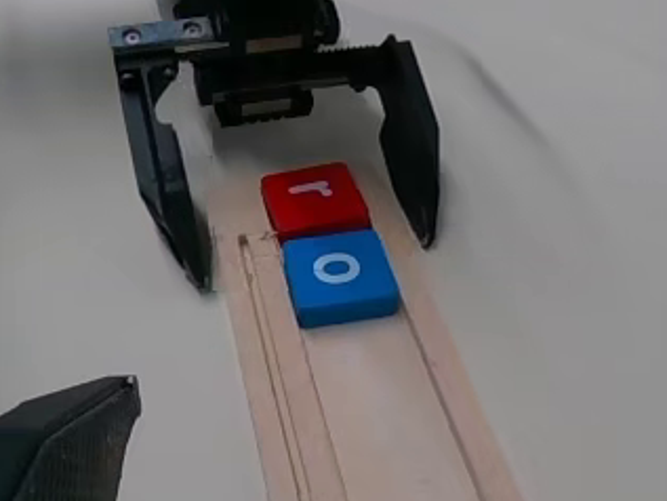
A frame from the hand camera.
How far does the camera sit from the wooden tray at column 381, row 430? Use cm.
22.9
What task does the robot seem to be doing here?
It seems to be placing letter tiles in a row on a wooden holder.
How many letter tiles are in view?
Two tiles
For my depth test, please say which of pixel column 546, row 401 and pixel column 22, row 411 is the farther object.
pixel column 546, row 401
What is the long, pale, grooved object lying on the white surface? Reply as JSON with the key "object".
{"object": "wooden tray"}
